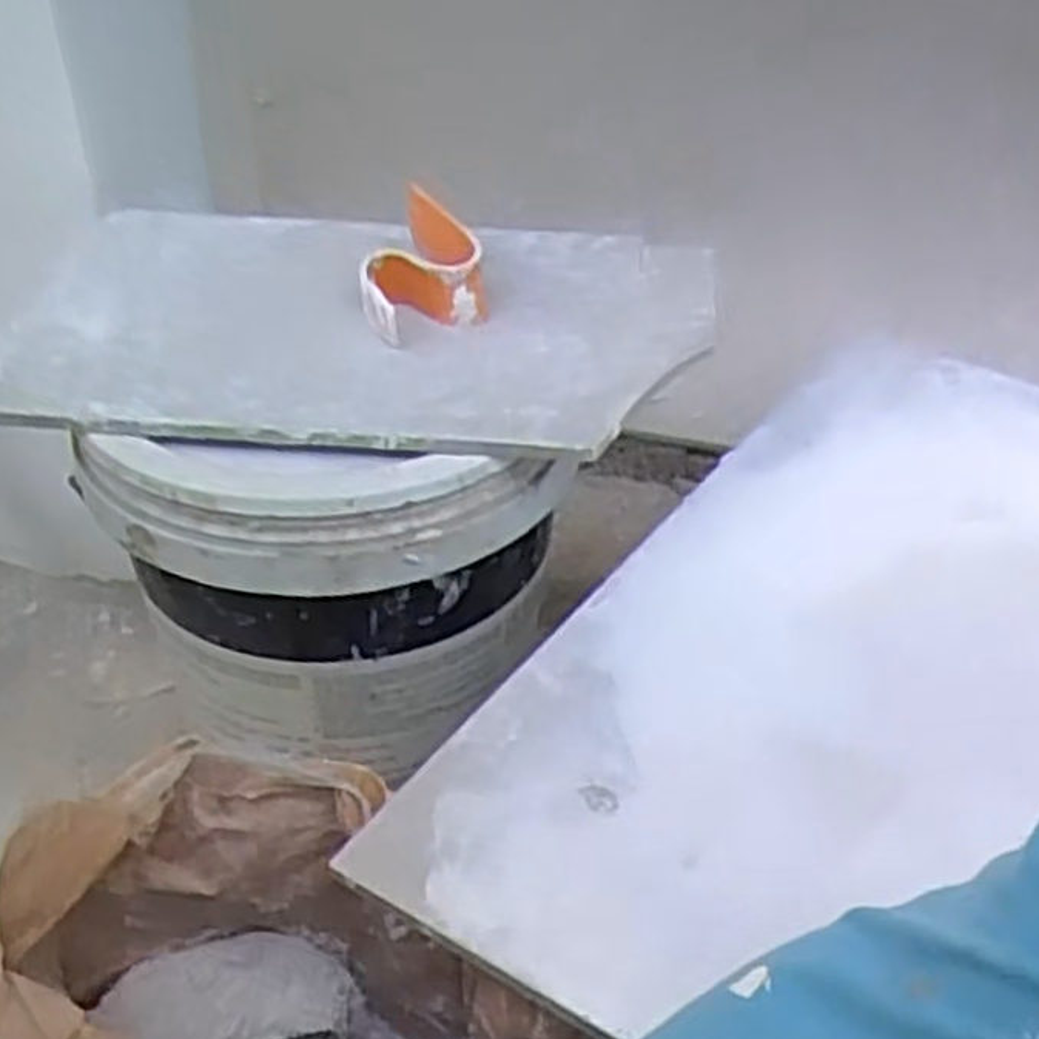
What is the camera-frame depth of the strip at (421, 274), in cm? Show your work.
Edge pixels: (414, 184), (394, 346)
Actual size parallel to the image plane ~ 10.1 cm
Apparent size = sqrt((414 - 394)**2 + (346 - 184)**2) = 163 px
Focal length ~ 1190 px
Distance = focal length * actual size / apparent size = 1190 * 10.1 / 163 = 73.7 cm
